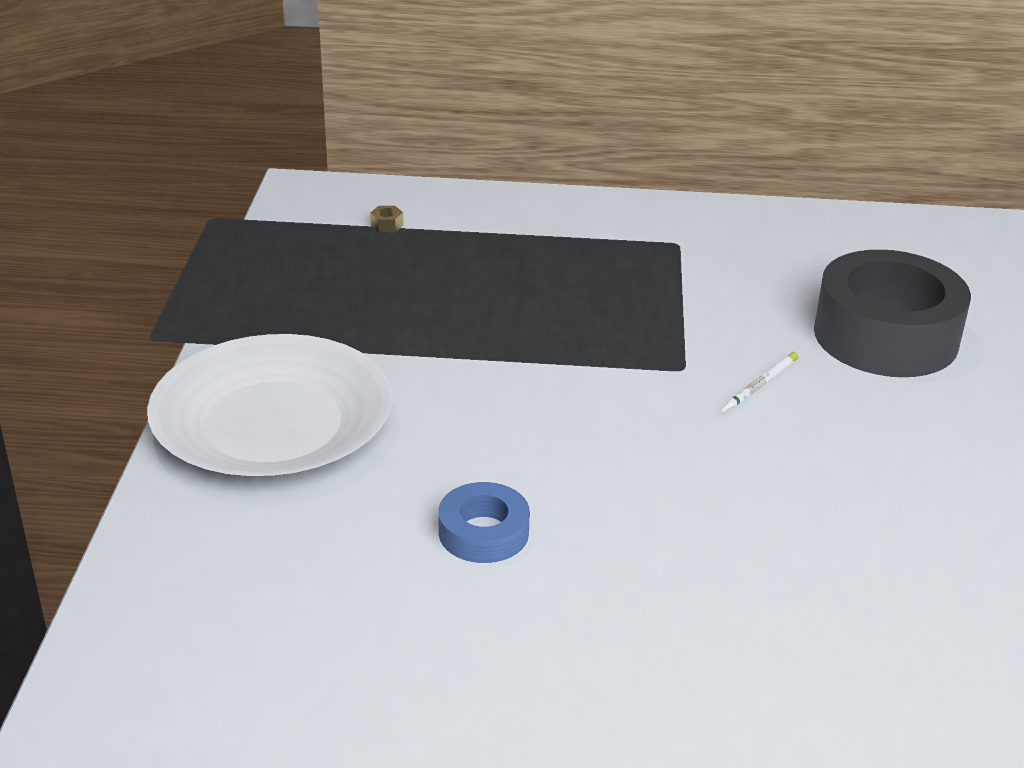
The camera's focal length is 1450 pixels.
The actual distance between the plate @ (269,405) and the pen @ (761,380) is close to 37.0 cm.
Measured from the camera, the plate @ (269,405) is 107.0 cm away.
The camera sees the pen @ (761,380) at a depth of 110.5 cm.
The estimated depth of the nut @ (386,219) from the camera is 128.4 cm.
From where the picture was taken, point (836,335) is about 113.4 cm away.
